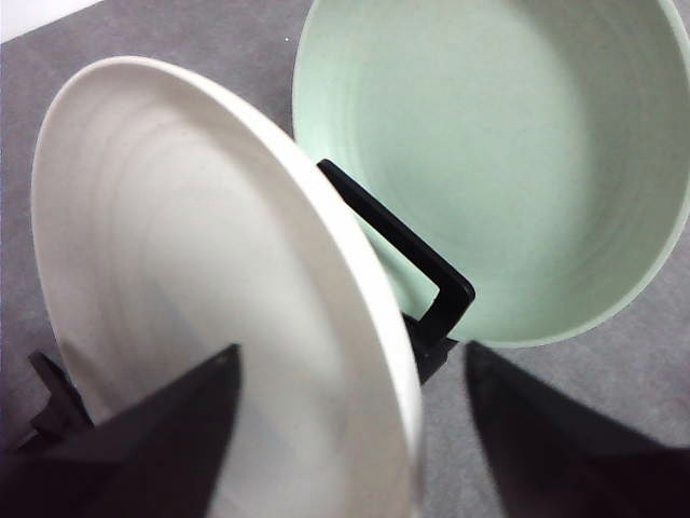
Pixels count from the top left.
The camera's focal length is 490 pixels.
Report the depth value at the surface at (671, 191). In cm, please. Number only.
17.6
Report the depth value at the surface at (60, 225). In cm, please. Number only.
21.4
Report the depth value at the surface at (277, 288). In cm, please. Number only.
16.5
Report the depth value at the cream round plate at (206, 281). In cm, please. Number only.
18.9
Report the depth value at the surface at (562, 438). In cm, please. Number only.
8.3
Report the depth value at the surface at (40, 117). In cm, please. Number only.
36.0
